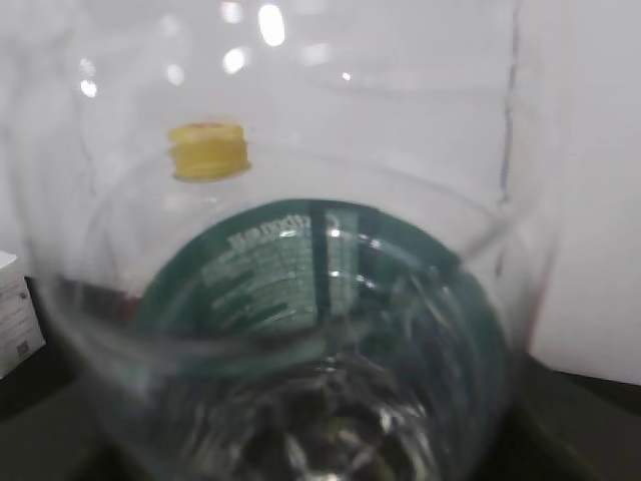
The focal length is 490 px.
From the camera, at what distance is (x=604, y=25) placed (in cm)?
32.7

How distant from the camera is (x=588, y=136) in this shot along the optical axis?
355mm

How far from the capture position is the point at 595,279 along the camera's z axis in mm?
395

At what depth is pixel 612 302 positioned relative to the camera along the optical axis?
1.307 feet

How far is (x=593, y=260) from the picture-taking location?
0.389 metres

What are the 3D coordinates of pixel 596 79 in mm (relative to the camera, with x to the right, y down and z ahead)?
(188, -98, 340)

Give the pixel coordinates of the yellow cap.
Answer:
(207, 150)

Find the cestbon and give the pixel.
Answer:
(321, 302)

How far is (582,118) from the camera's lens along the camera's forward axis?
13.86 inches

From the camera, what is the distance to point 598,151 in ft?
1.171

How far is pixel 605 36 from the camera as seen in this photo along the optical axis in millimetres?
330

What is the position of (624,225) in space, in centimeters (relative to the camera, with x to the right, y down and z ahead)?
(22.7, 0.3, 37.3)
